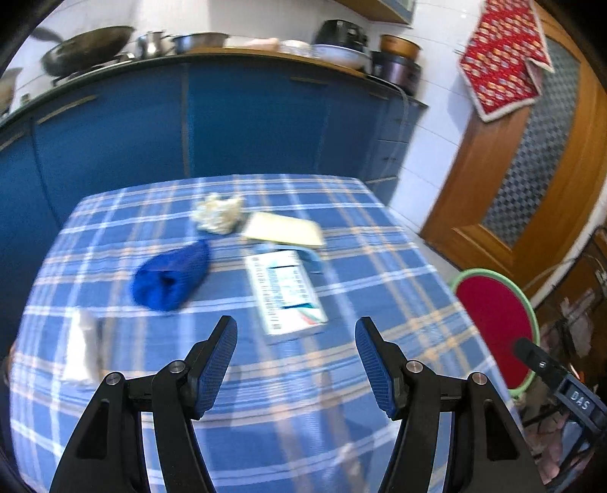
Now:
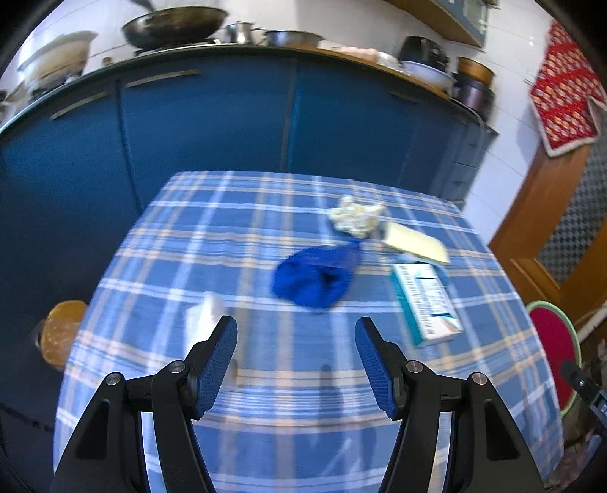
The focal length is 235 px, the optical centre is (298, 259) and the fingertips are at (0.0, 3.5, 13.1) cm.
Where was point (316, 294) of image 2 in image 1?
[159, 298]
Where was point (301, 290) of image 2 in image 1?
[148, 296]
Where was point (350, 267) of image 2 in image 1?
[189, 267]
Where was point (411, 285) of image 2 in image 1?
[262, 277]
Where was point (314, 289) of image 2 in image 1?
[157, 293]
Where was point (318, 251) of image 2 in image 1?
[162, 257]
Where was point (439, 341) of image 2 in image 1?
[298, 335]
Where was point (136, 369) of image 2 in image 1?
[47, 377]
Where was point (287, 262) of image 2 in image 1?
[140, 271]
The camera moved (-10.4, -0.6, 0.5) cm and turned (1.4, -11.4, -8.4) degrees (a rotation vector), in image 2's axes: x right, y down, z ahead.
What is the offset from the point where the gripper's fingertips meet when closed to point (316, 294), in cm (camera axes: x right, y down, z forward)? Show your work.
Same point in image 1: (159, 298)
Lens distortion: too large to triangulate
Estimated depth: about 19.6 cm
Right of the camera = (x - centre x) * depth / focal length = (316 - 298) * 19.6 / 235 = 1.5 cm
Down from the camera = (y - centre y) * depth / focal length = (294 - 259) * 19.6 / 235 = 2.9 cm
From the fingertips = (right, down, depth) - fingertips = (1.5, 2.9, 19.6) - (0.0, 3.5, 13.1) = (1.5, -0.6, 6.5) cm
Would closing now pinch that exact spot? no
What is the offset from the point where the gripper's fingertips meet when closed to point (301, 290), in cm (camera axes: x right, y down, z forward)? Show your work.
Same point in image 1: (148, 296)
Lens distortion: too large to triangulate
Estimated depth: about 19.9 cm
Right of the camera = (x - centre x) * depth / focal length = (301 - 298) * 19.9 / 235 = 0.3 cm
Down from the camera = (y - centre y) * depth / focal length = (290 - 259) * 19.9 / 235 = 2.6 cm
From the fingertips = (right, down, depth) - fingertips = (0.3, 2.6, 19.9) - (0.0, 3.5, 13.1) = (0.3, -0.9, 6.8) cm
Would closing now pinch that exact spot? no
